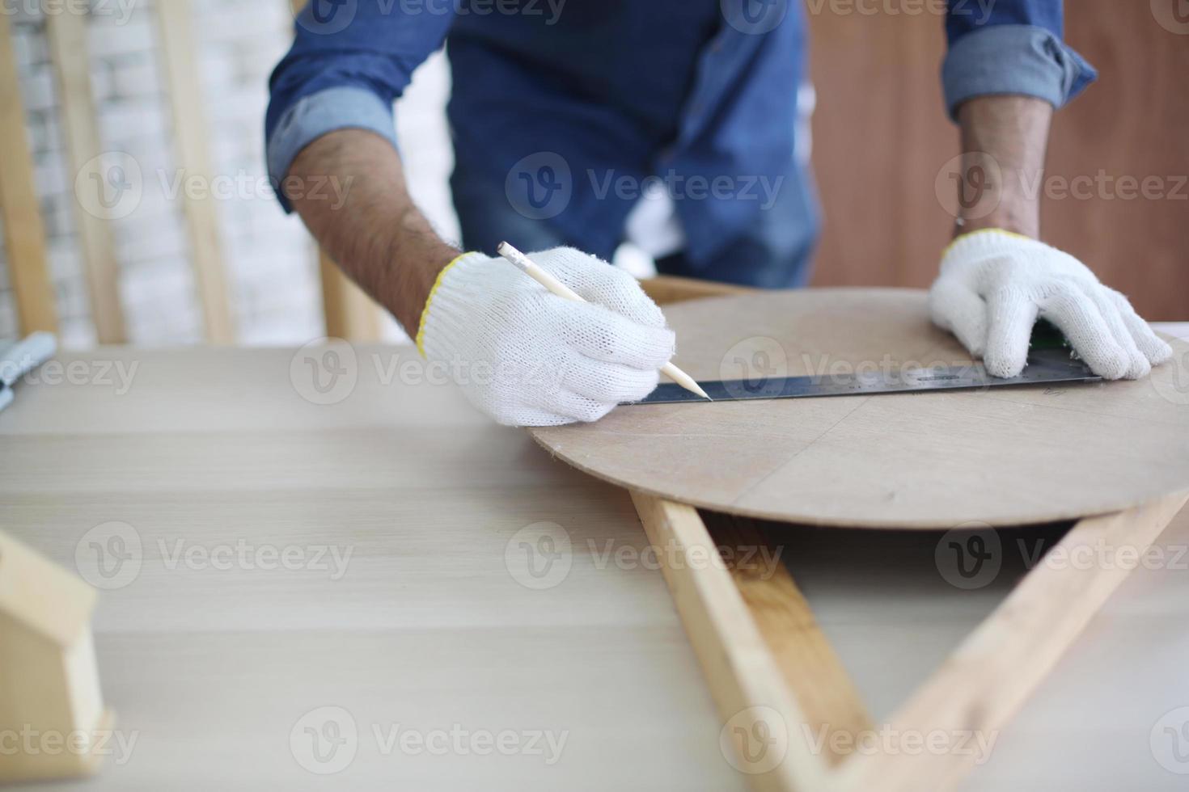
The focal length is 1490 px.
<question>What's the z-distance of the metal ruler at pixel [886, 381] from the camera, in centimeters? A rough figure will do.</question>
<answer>Roughly 76 centimeters.</answer>
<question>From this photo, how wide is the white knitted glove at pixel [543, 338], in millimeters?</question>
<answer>My estimate is 87 millimeters.</answer>
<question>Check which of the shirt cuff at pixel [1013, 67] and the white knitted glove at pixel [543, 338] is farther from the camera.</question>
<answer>The farther one is the shirt cuff.</answer>
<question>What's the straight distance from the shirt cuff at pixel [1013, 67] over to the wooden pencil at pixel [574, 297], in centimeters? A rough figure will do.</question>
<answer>The distance is about 40 centimeters.</answer>
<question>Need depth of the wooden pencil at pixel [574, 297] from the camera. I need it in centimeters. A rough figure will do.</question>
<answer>Around 73 centimeters.</answer>
